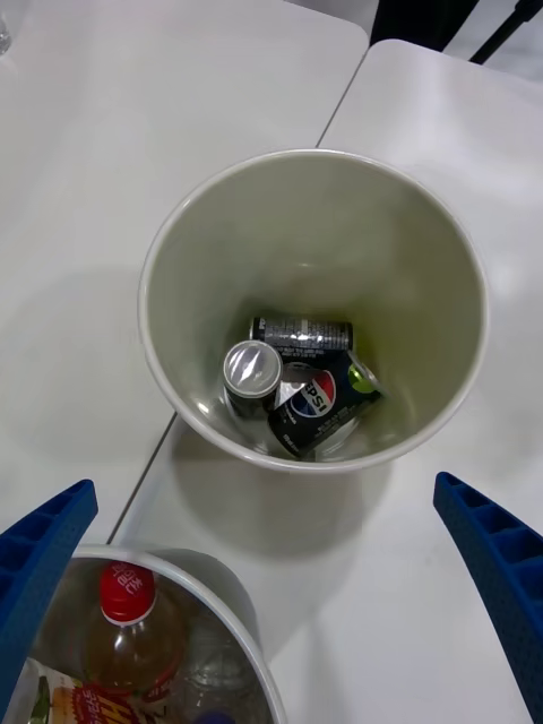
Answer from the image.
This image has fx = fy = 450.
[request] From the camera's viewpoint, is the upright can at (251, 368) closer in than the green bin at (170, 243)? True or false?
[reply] False.
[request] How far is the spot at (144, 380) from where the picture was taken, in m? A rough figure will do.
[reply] About 0.48 m.
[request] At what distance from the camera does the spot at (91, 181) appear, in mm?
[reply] About 555 mm.
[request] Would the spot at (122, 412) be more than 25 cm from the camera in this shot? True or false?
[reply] True.
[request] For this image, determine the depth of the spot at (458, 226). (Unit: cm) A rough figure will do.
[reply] About 28 cm.
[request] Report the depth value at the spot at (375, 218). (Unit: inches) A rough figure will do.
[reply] About 13 in.
